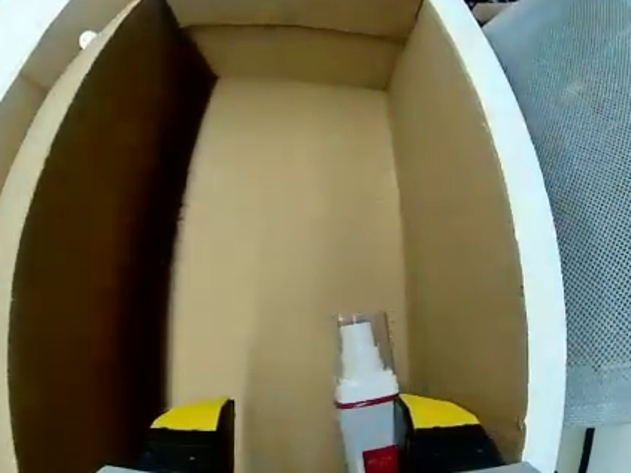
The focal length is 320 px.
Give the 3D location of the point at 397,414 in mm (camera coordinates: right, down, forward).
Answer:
(28, 59, 91)

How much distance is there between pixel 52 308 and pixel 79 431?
0.161 ft

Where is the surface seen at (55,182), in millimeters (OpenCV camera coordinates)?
(-89, -21, 80)

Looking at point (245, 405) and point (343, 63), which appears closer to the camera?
point (245, 405)

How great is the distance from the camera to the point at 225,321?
14.8 cm

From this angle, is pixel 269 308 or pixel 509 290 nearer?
pixel 509 290

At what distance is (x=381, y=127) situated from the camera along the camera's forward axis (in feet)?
0.66

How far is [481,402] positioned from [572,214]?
0.21 meters

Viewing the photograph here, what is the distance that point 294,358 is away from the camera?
5.73 inches

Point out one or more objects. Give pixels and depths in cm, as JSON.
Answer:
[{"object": "box", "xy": [84, 279], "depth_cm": 9.7}]

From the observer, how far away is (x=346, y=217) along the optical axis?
0.574 feet

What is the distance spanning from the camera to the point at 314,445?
13.2 centimetres

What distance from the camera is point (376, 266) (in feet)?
0.55

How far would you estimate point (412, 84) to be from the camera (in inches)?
6.48

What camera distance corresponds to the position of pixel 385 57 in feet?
0.60

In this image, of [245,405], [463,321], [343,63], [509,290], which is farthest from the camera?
[343,63]

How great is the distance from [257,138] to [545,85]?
28.8 cm
